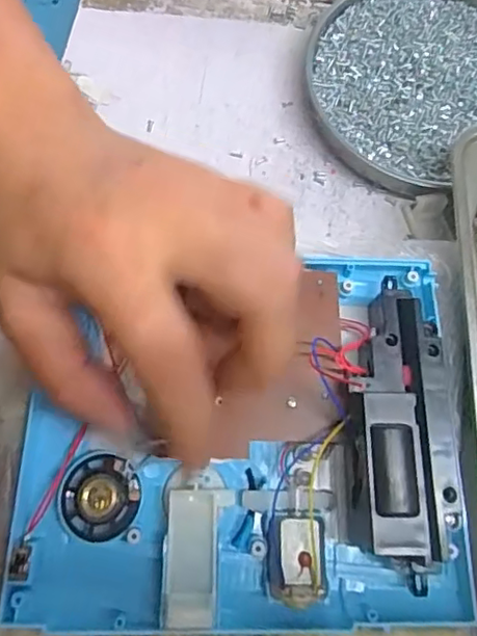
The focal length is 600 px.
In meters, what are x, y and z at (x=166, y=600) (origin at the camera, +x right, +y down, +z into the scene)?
(-0.024, 0.092, 0.232)

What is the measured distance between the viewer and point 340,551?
24.7 centimetres

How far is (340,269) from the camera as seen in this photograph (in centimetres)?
26.2

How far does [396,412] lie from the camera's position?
0.728 ft

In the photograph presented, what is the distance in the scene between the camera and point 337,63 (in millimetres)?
318

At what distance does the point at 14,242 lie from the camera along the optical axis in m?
0.194

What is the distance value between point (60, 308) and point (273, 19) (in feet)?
0.792

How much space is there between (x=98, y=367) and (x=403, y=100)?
226mm

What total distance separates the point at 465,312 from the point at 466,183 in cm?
6.3

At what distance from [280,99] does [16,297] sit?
0.198 m

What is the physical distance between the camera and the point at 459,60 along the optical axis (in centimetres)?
32.2

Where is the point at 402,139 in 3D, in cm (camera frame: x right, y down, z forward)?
(8.9, -9.8, 31.1)

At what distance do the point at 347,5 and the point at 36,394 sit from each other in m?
0.262

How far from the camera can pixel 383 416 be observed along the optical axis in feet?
0.728

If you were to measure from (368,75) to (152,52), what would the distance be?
130 mm

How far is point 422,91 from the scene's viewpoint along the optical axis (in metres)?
0.320

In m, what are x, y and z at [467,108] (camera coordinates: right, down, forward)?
(0.128, -0.117, 0.316)

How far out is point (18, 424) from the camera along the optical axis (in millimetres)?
247
